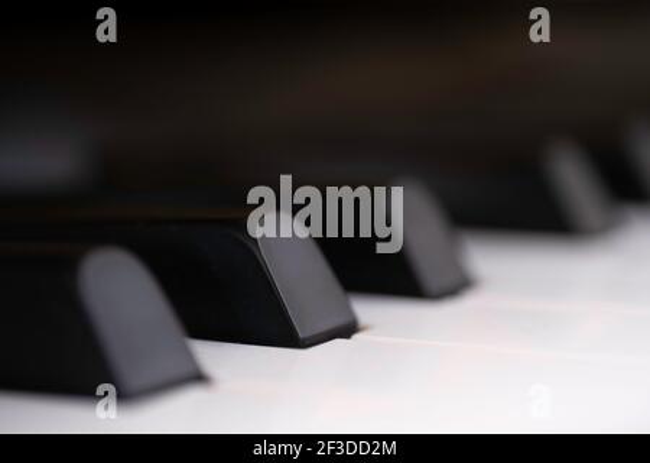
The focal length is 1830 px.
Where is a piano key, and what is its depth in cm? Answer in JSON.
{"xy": [361, 253], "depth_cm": 21.4}
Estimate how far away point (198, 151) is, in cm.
29.8
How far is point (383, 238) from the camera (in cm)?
21.4
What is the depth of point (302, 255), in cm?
19.1
